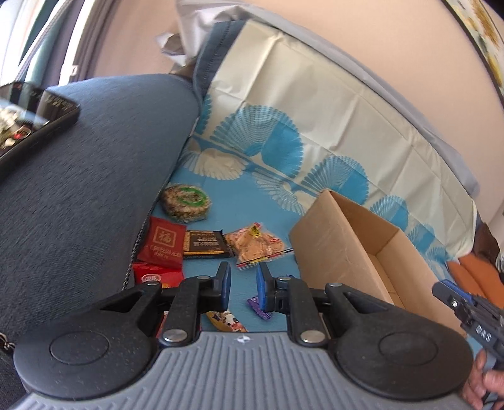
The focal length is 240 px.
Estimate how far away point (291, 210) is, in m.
0.587
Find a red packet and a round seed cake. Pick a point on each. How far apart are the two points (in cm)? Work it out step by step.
Red packet: pixel (164, 241), depth ≈ 28.7 cm
Round seed cake: pixel (185, 202), depth ≈ 37.5 cm
Gap in the image plane ≈ 5.4 cm
Depth gap = 37.5 - 28.7 = 8.8 cm
Distance = √(gap in the image plane² + depth gap²) = √(5.4² + 8.8²) = 10.3 cm
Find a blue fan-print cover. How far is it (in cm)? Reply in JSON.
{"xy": [283, 104], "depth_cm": 59.2}
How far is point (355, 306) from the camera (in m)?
0.080
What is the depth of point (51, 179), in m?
0.095
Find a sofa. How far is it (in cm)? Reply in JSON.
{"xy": [78, 176], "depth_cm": 11.5}
